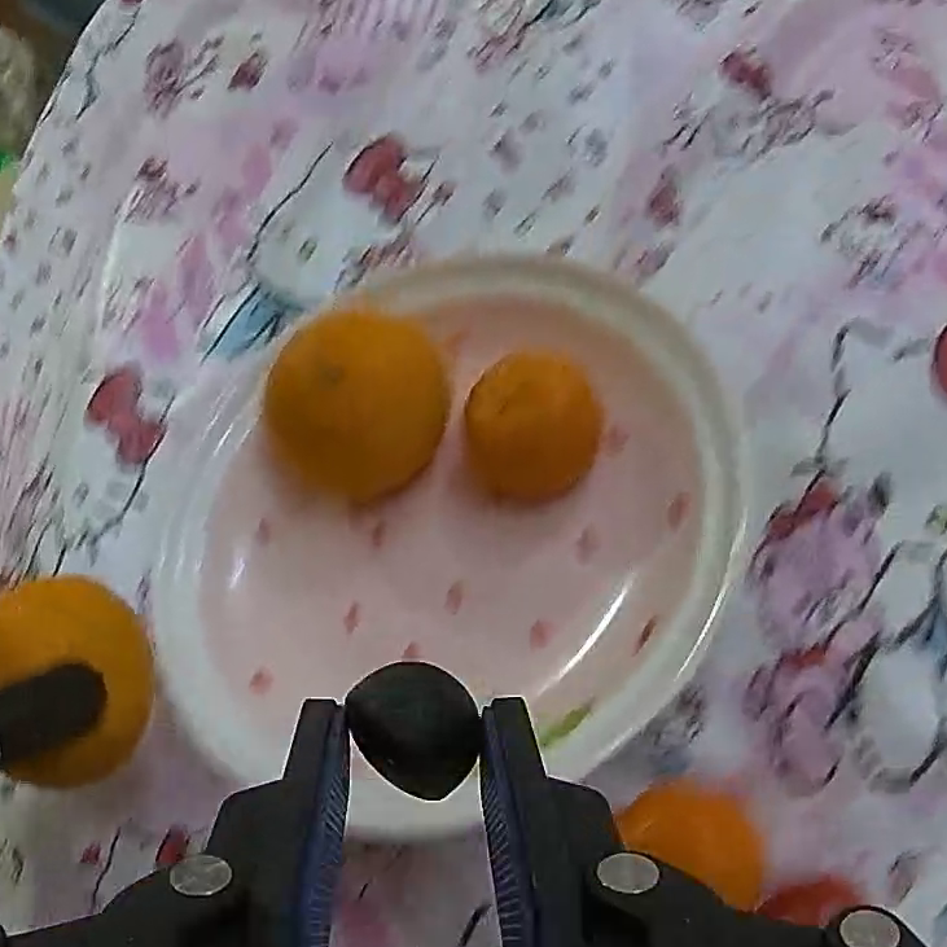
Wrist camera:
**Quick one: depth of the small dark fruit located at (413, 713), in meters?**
approx. 0.118 meters

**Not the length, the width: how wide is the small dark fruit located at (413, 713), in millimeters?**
approx. 22 millimeters

